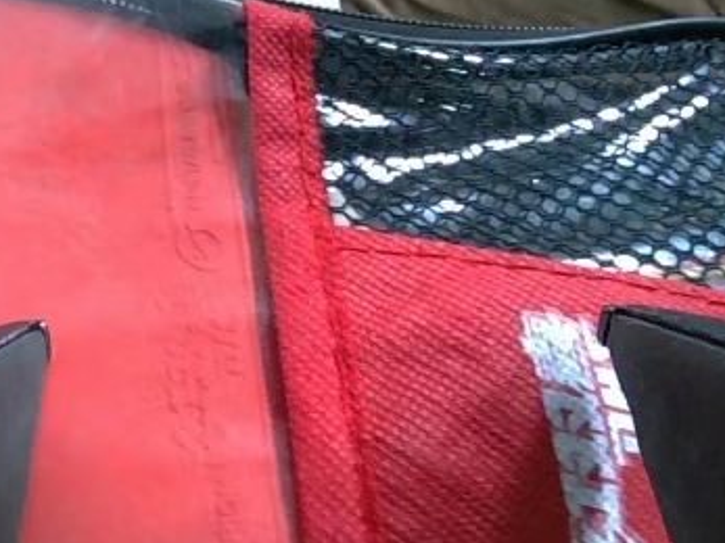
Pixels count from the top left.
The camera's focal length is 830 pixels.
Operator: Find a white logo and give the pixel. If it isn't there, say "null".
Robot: (588, 456)
